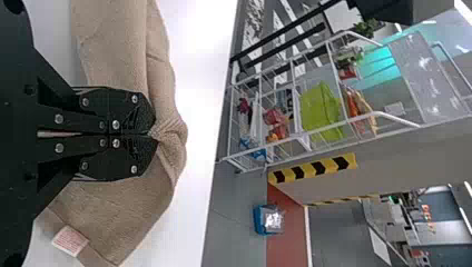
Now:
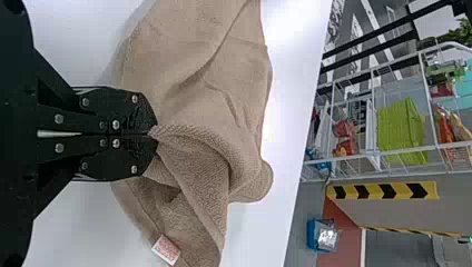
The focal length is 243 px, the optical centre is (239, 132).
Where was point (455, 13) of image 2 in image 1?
[350, 7]
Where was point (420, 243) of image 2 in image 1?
[353, 209]
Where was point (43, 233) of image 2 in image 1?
out of view
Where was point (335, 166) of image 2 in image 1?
[270, 152]
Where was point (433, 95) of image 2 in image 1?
[342, 77]
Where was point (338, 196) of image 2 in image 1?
[279, 180]
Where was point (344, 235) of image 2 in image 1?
[288, 215]
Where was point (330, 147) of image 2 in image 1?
[263, 135]
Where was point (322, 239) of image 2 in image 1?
[268, 223]
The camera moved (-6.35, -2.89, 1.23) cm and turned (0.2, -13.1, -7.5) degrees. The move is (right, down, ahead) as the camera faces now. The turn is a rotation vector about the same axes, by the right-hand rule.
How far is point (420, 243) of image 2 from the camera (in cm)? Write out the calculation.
Match in image 1: (353, 209)
Lens distortion: small
Without the rotation = (353, 209) rotated by (-0.2, 13.1, 7.5) degrees = (417, 242)
Shift in x = 417 - 420 = -3 px, too small to triangulate
Depth ≈ 413.9 cm
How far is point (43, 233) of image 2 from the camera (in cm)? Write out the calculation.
Match in image 1: out of view, so can't triangulate
Depth ≈ 19.4 cm
